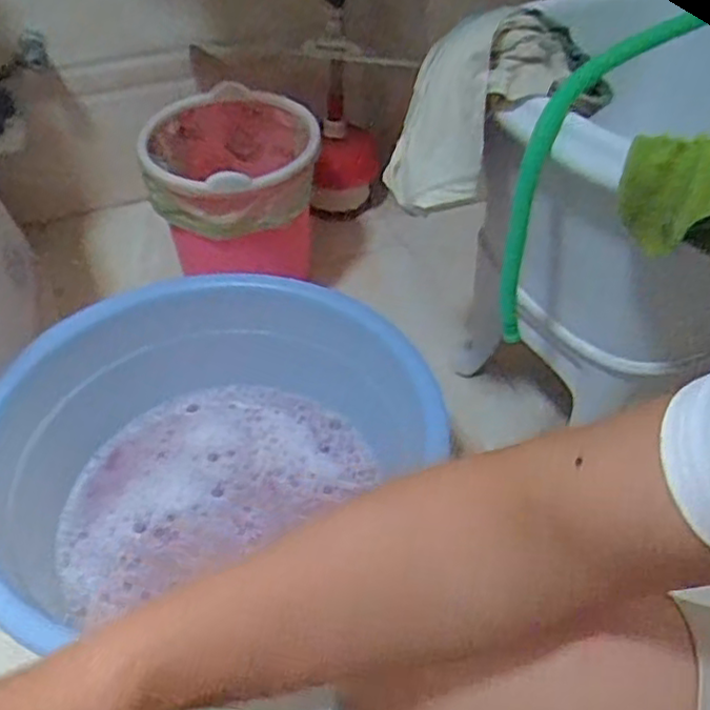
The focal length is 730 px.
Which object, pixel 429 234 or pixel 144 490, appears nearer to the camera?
pixel 144 490

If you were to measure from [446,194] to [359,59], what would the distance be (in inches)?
22.03

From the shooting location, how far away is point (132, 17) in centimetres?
119.3

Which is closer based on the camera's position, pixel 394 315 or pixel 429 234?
pixel 429 234

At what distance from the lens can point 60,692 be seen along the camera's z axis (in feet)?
0.841

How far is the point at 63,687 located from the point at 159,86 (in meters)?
1.185

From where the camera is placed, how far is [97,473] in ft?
3.015

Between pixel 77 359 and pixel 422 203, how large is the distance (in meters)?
0.482

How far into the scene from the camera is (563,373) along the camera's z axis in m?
0.869

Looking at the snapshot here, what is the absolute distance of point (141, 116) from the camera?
1286mm

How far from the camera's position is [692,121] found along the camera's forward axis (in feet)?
2.594

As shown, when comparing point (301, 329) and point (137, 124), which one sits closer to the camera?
point (301, 329)

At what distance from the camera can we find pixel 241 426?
0.983 meters

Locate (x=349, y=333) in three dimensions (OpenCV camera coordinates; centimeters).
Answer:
(-0.7, -2.7, 93.3)

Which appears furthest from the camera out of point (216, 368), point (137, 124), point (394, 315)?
point (394, 315)

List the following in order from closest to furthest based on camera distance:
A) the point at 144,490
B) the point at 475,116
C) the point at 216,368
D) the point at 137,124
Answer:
1. the point at 475,116
2. the point at 144,490
3. the point at 216,368
4. the point at 137,124

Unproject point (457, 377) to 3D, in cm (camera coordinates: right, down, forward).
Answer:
(15.1, 3.3, 107.4)

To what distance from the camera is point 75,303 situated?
130.1 centimetres

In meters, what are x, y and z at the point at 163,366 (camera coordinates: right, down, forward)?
(-0.255, 0.015, 0.971)

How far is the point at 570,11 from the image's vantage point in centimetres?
80.6

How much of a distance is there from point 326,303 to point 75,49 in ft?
2.120

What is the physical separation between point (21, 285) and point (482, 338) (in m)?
0.728

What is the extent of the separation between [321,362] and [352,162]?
478 mm
